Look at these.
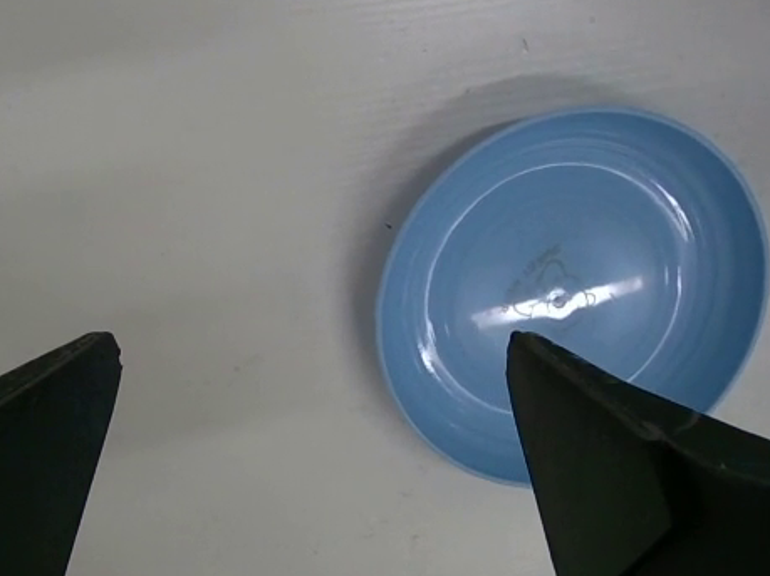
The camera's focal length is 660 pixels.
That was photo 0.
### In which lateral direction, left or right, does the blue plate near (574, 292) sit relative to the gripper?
right

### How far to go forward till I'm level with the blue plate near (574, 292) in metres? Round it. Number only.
0.12

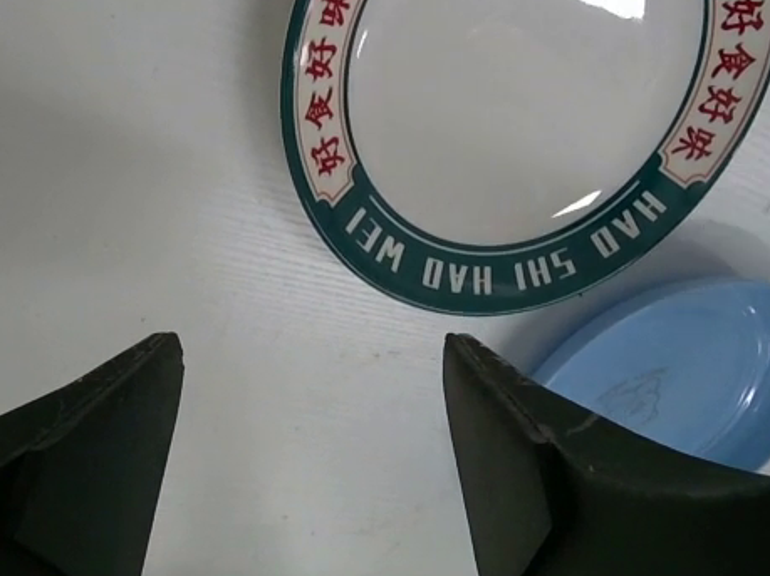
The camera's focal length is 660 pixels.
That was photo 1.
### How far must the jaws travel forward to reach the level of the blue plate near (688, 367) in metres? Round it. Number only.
0.11

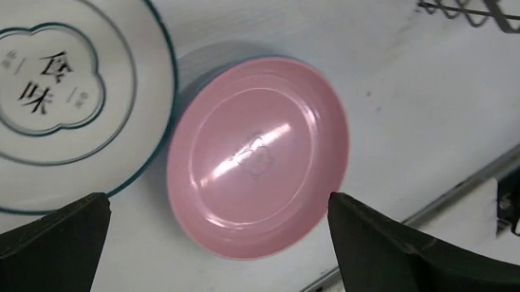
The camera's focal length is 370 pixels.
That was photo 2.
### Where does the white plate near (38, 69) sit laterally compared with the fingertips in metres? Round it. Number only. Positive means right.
-0.14

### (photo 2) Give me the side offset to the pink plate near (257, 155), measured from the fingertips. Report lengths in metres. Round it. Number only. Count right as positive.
0.03

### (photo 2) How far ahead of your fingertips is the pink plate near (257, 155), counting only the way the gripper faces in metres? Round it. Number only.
0.16

